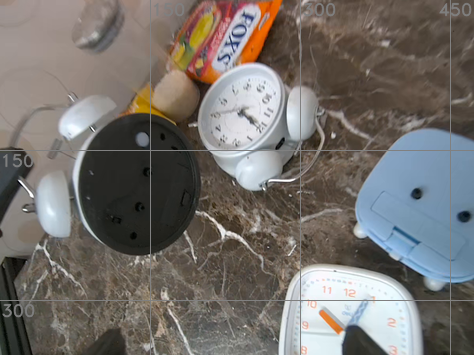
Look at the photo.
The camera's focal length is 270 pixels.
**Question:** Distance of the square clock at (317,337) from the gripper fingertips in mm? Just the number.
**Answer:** 133

